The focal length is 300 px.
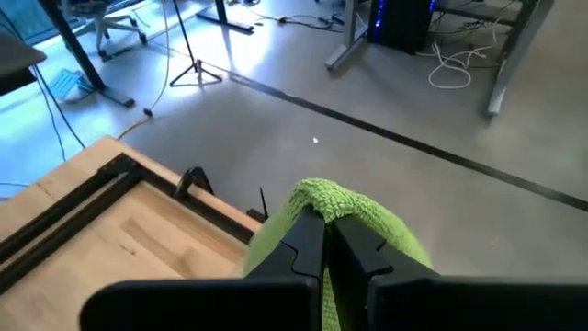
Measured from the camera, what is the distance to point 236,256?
0.484 meters

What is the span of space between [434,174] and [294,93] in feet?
3.732

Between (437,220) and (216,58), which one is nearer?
(437,220)

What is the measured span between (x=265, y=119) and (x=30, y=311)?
67.12 inches

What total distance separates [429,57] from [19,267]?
2.811 meters

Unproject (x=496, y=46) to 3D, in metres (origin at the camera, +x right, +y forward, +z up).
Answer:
(1.745, 2.603, 1.056)

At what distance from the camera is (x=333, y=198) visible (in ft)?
0.323

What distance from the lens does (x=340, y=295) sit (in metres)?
0.082

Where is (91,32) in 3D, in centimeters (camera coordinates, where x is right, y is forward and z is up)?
(-197.5, 281.3, 127.4)

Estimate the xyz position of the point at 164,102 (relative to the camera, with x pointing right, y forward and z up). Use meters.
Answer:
(-0.995, 2.212, 0.475)

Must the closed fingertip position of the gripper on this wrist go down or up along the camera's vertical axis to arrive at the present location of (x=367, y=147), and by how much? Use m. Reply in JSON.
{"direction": "up", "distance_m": 0.134}

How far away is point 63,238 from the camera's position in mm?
507

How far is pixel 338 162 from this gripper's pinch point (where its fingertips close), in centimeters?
167.6

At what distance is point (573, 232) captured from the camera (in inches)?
56.58

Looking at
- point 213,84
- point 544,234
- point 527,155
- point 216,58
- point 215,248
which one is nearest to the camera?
point 215,248

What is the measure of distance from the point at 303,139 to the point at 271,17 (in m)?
1.909

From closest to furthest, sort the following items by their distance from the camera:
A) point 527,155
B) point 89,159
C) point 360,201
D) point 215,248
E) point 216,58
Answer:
point 360,201 → point 215,248 → point 89,159 → point 527,155 → point 216,58

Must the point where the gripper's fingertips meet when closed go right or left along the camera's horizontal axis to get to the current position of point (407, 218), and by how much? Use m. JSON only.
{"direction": "right", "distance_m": 0.541}

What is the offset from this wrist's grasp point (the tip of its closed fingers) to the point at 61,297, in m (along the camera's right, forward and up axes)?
(-0.370, 0.338, -0.180)

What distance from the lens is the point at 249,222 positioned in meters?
0.516

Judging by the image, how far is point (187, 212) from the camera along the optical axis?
1.777 feet

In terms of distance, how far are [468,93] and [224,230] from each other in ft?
7.424

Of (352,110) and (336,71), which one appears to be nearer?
(352,110)

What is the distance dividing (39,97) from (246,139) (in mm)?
1750

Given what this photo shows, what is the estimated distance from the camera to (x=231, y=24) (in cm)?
301.4

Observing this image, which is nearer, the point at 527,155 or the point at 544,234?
the point at 544,234

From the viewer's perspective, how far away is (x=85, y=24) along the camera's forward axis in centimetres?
270.7
